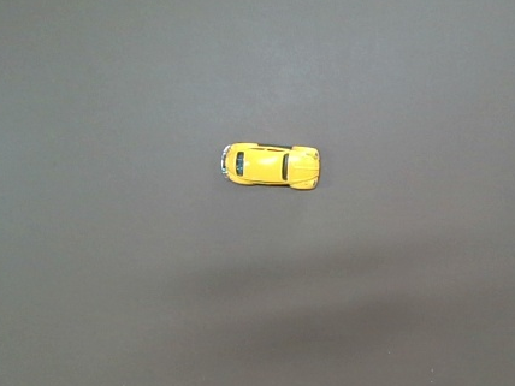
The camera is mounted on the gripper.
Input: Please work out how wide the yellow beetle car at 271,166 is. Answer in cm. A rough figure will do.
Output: 4 cm
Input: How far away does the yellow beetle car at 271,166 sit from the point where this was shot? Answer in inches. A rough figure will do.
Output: 20 in
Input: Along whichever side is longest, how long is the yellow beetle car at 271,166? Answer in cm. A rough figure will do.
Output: 11 cm
